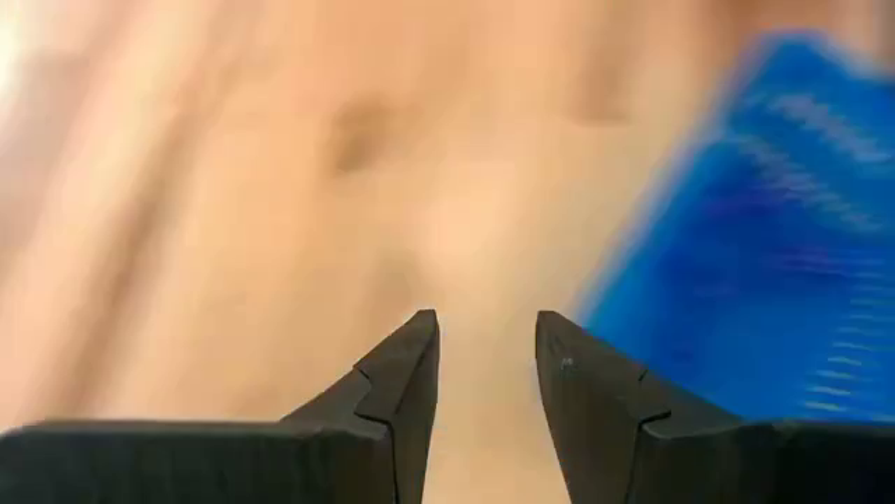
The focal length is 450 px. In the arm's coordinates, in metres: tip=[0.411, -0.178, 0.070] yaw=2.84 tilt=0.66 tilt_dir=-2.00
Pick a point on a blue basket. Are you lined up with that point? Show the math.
Blue basket: pixel (744, 303)
Where the gripper would land if lowered straight down: (457, 361)
Gap right in the picture ≈ 0.125 m
Gap up in the picture ≈ 0.024 m
Picture right, in the arm's axes = (cos(yaw), sin(yaw)) = (cos(2.84), sin(2.84)) = (-0.955, 0.297)
Picture up, in the arm's axes = (-sin(yaw), cos(yaw)) = (-0.297, -0.955)
Move = gap right × picture right + gap up × picture up = 0.125 × (-0.955, 0.297) + 0.024 × (-0.297, -0.955) = (-0.127, 0.014) m
Goal = tip + move = (0.411, -0.178) + (-0.127, 0.014) = (0.284, -0.164) m
Distance to move = √((-0.127)² + 0.014²) = 0.128 m
Lined up (within 0.02 m)? 0.128 ≥ 0.02, so no
